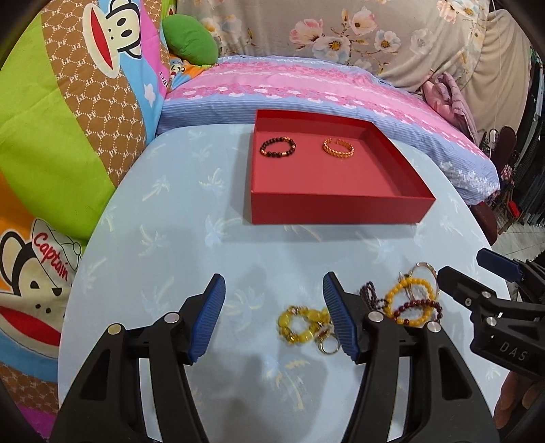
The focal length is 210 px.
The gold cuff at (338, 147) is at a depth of 36.6 centimetres.
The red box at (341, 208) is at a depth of 21.9 centimetres.
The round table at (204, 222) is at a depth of 23.6 centimetres.
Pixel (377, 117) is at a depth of 44.5 centimetres.
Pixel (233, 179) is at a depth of 28.8 centimetres.
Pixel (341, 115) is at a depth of 44.0 centimetres.
